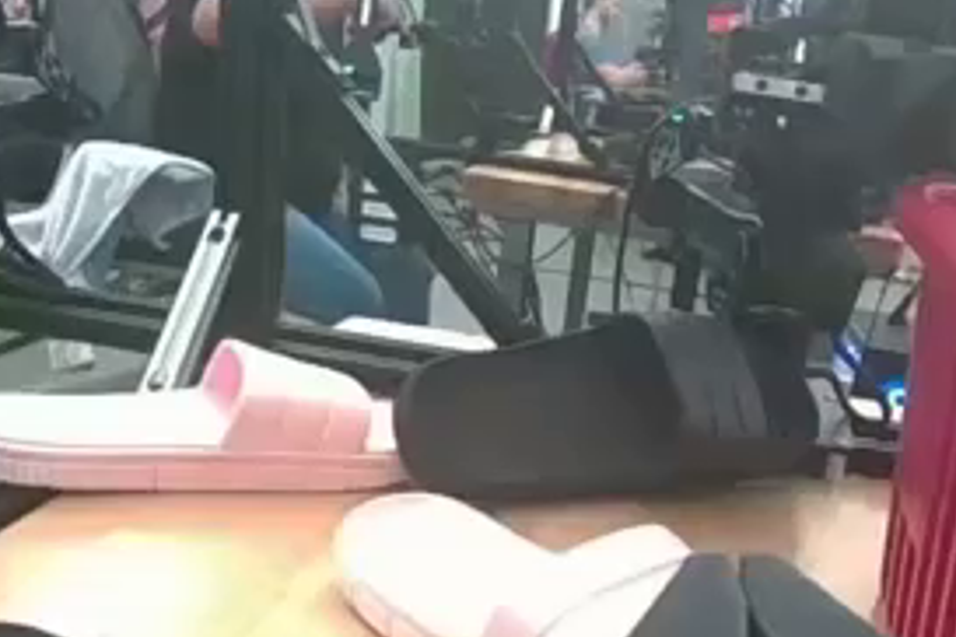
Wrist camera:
the black slide located at [635, 404] - width: 0.094 m.
longest extent of the pink strap located at [299, 411]: 0.096 m.
3D distance between the black slide located at [635, 404] and the pink strap located at [299, 411]: 0.184 m.
viewer distance to the black slide located at [635, 404]: 0.648 m.
